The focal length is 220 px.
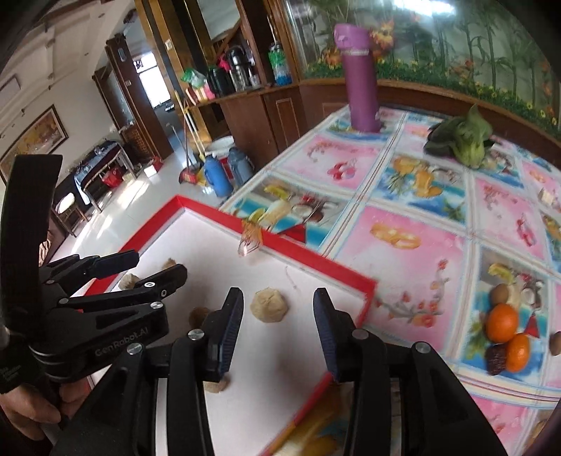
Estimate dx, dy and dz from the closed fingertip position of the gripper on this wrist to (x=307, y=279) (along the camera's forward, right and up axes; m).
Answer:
(0.055, 0.025, 0.000)

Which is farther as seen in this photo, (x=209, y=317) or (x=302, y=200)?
(x=302, y=200)

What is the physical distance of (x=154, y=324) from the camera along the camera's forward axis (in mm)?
94

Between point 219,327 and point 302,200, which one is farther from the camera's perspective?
point 302,200

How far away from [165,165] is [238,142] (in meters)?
1.87

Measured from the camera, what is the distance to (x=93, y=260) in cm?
13.4

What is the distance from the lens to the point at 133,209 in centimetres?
212.4

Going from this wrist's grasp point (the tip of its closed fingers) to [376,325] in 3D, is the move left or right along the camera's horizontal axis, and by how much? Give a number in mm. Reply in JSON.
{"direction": "right", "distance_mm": 76}

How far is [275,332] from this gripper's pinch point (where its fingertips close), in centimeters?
4.8

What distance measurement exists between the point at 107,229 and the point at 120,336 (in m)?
2.83

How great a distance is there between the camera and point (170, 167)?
262.6 centimetres

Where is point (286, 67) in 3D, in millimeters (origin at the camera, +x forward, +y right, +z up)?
(1032, 51, 1047)

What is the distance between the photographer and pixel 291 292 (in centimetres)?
17.9

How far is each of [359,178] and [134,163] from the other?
4262 millimetres

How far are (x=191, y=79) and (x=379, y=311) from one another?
6.364 feet

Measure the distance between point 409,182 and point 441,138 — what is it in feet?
0.36

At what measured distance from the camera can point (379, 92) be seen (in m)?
0.86

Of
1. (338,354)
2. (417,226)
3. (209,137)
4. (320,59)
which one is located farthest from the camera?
(209,137)

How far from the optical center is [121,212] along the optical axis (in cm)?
221.3

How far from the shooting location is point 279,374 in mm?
135

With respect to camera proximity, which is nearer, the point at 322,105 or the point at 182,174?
the point at 322,105

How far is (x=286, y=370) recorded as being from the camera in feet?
0.45

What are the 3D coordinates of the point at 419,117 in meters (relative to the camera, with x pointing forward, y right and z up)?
(0.375, 0.338, 0.286)

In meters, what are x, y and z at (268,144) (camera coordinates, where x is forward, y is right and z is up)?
(1.434, -0.071, 0.655)

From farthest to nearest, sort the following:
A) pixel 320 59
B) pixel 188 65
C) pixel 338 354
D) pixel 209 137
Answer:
1. pixel 209 137
2. pixel 188 65
3. pixel 320 59
4. pixel 338 354

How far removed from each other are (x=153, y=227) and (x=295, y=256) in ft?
0.63

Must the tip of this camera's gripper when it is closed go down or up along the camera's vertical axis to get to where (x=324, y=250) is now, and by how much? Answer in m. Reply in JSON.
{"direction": "up", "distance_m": 0.023}
